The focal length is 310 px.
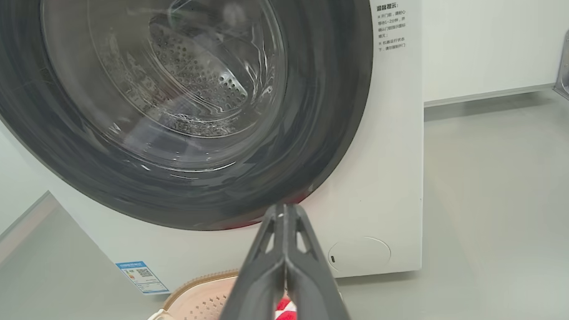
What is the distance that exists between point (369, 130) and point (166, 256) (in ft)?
1.38

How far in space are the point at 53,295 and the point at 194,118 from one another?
0.73 metres

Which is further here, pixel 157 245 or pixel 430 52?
pixel 430 52

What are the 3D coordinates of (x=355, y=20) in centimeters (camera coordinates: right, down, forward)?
(7.4, -14.2, 33.4)

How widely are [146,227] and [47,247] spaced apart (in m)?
0.78

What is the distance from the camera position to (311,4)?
1.118 feet

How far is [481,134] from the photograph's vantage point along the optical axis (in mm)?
897

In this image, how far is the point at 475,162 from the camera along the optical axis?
792mm

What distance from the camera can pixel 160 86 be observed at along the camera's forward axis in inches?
18.18

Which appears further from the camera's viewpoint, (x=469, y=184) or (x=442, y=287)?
(x=469, y=184)

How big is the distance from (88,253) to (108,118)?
671 millimetres

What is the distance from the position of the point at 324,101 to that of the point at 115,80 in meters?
0.30

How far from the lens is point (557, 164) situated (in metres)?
0.70

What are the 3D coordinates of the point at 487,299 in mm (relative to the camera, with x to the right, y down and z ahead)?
(342, 233, 465)

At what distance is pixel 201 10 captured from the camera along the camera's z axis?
40.8cm

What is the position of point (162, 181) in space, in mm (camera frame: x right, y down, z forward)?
(-180, 33, 461)

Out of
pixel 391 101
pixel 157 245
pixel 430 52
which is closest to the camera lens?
pixel 391 101

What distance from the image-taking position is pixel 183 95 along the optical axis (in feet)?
1.52

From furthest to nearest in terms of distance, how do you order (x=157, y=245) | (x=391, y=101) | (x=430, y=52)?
(x=430, y=52), (x=157, y=245), (x=391, y=101)

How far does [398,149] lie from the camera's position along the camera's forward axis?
1.365ft

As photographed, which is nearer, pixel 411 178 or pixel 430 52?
pixel 411 178

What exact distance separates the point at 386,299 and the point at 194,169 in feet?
1.32

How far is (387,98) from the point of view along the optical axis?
1.265 feet
